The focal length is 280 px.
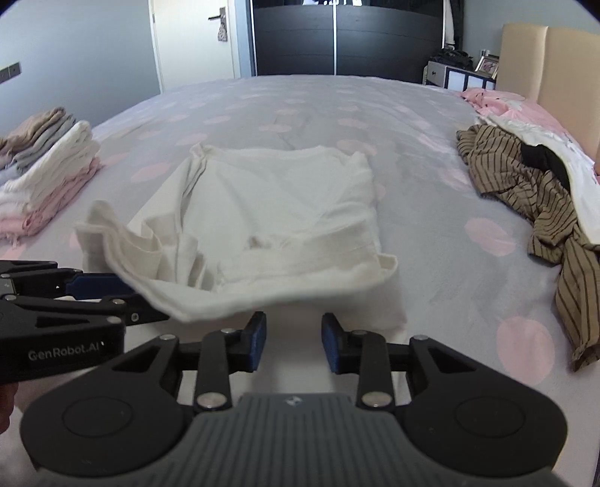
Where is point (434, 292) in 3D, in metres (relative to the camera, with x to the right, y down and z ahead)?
(0.117, 0.033, 0.218)

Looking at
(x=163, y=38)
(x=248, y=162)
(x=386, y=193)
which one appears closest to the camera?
(x=386, y=193)

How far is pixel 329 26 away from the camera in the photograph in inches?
66.50

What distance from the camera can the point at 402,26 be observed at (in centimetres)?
155.4

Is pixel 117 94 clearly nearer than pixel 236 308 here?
No

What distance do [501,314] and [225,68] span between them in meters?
2.605

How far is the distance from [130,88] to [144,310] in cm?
257.9

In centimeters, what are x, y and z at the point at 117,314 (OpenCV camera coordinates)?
(-8.2, 2.8, 10.8)

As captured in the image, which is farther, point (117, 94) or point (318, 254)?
point (117, 94)

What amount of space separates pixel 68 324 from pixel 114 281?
89 millimetres

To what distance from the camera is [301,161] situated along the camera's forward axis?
40.8 centimetres

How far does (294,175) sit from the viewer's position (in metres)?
0.371

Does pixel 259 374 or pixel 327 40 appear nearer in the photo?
pixel 259 374

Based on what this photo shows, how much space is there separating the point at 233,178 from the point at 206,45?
2391mm

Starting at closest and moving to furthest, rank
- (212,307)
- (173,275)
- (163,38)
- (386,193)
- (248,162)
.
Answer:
(212,307), (173,275), (386,193), (248,162), (163,38)

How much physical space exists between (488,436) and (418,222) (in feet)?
0.916

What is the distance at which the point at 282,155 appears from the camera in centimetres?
42.3

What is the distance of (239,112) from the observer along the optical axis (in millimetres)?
665

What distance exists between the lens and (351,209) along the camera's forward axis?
0.757 ft

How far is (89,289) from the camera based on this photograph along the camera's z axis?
0.489 feet

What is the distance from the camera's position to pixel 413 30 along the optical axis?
1553 millimetres

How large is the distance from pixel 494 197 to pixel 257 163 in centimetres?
35.9

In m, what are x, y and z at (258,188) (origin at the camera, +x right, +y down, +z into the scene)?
(-0.049, -0.082, 0.349)
